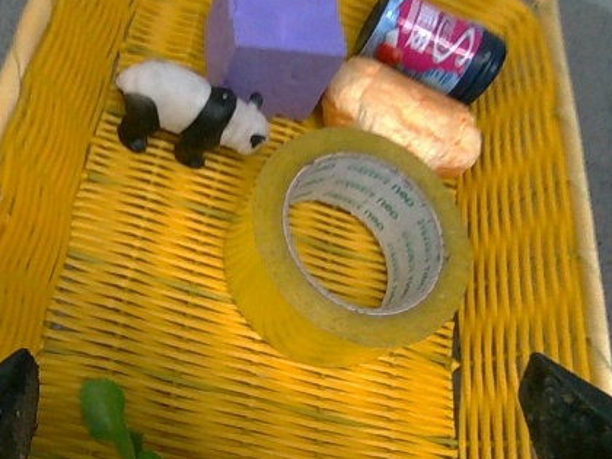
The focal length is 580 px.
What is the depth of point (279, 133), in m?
0.34
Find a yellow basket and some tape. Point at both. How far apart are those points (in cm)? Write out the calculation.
Yellow basket: at (77, 254), depth ≈ 27.5 cm
Tape: at (356, 171), depth ≈ 29.1 cm
Offset across the image ≈ 14.1 cm
Depth offset = 29.1 − 27.5 = 1.6 cm
Distance = √(offset across the image² + depth offset²) = √(14.1² + 1.6²) = 14.2 cm
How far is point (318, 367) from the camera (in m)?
0.29
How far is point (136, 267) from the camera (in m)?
0.28
